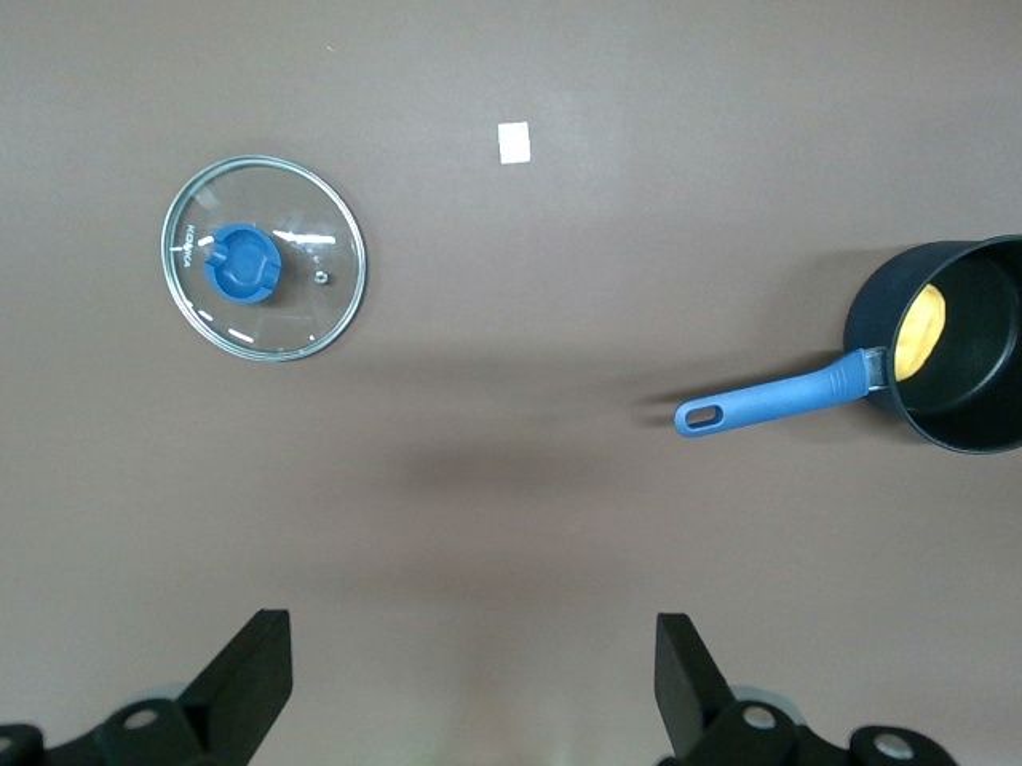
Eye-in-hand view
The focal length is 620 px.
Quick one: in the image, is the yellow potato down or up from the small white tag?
down
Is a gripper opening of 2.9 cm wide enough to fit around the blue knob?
no
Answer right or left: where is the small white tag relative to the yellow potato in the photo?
left
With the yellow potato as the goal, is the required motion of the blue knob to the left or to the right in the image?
right
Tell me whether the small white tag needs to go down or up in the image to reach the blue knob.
down
